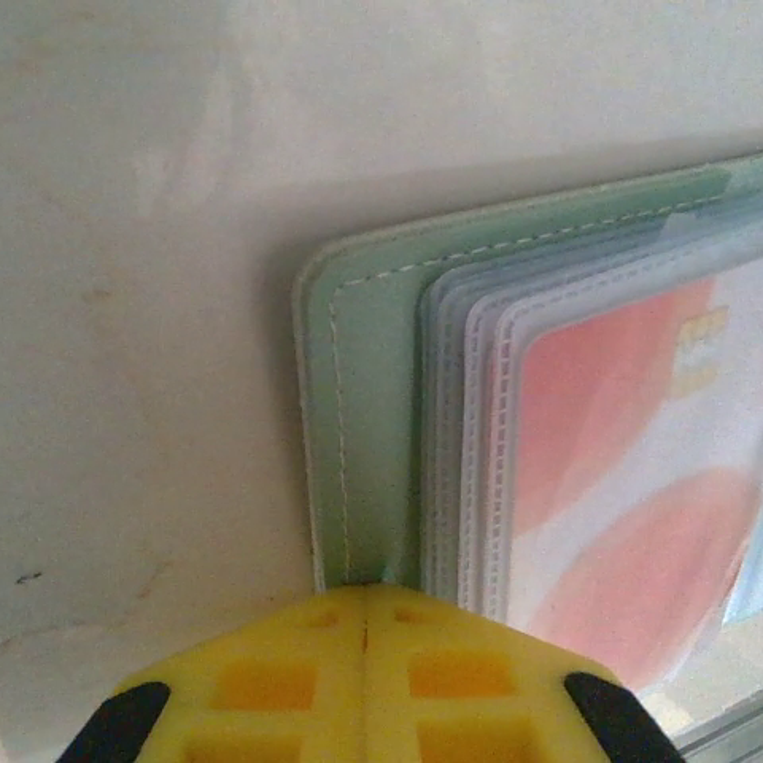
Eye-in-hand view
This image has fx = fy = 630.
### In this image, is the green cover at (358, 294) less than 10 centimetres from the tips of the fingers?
yes

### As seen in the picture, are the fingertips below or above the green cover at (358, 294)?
below

